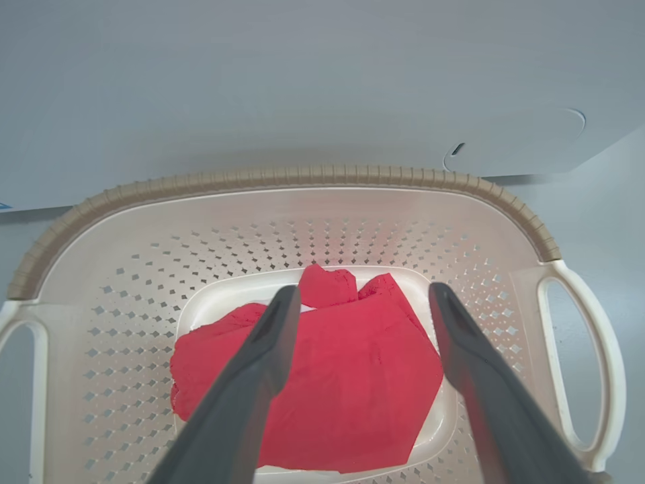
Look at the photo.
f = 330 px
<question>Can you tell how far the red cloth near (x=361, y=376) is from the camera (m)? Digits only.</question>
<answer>0.202</answer>
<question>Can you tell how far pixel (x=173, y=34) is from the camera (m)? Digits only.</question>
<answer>0.128</answer>
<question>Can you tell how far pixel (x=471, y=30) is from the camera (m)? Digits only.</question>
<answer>0.135</answer>
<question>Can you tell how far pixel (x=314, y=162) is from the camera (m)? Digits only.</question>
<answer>0.241</answer>
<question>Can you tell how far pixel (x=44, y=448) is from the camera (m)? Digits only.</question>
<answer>0.164</answer>
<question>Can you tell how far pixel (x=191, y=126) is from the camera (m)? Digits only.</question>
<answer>0.185</answer>
